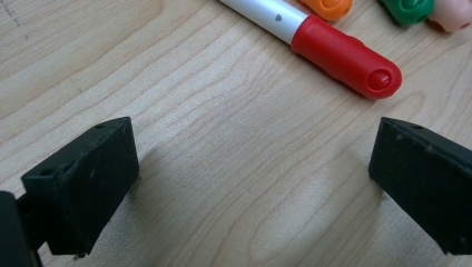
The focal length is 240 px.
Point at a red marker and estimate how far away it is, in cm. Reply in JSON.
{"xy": [345, 61], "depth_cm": 9.8}
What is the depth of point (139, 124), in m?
0.103
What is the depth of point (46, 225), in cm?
5.4
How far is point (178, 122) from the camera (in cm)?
10.3
